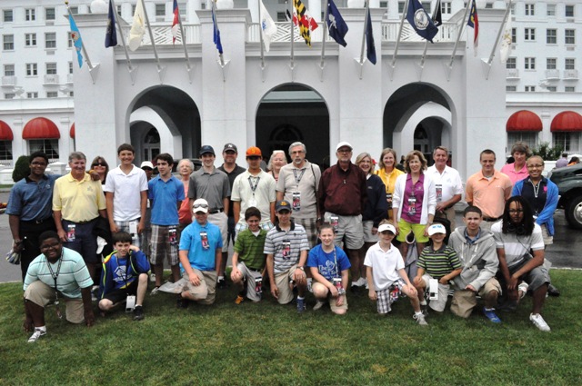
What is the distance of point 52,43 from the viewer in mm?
46188

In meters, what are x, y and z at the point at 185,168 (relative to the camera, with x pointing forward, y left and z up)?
(7.57, 1.69, 0.39)

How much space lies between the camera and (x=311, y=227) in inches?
269

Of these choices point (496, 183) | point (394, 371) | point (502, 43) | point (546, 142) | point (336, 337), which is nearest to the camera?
point (394, 371)

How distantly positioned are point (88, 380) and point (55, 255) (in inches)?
64.1

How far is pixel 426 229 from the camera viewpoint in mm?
6445

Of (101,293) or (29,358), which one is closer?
(29,358)

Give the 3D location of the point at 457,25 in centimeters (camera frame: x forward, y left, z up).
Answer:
(1652, -581, 583)

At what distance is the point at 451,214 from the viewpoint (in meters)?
7.18

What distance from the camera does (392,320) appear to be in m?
5.76

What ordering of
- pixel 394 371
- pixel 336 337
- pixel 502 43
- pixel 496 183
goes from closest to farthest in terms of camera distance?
pixel 394 371
pixel 336 337
pixel 496 183
pixel 502 43

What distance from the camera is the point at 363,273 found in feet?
23.5

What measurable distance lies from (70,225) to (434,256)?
4713 millimetres

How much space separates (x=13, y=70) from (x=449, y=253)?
2014 inches

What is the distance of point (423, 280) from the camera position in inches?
226

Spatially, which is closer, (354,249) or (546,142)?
(354,249)

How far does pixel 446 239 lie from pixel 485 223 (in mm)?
596

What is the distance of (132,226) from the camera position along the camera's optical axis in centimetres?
661

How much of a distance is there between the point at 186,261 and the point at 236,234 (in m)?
0.84

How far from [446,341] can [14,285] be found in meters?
6.71

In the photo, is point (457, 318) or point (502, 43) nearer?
point (457, 318)

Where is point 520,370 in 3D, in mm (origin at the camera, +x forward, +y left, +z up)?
(4406, -2135, -1648)

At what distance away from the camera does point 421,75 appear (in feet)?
53.9
